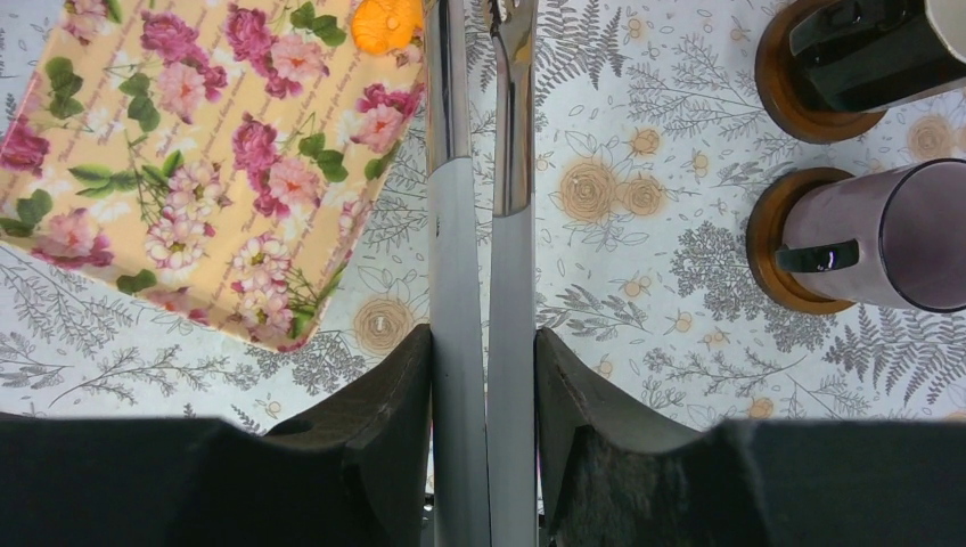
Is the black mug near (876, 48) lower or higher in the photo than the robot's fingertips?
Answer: higher
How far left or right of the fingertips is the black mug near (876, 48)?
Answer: 22.1 centimeters right
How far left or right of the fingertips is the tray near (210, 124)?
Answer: 17.8 centimeters left
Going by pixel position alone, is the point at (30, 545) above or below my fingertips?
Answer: below
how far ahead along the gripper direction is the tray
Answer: 19.6 centimeters
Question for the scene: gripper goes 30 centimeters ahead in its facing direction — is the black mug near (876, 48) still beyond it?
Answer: no
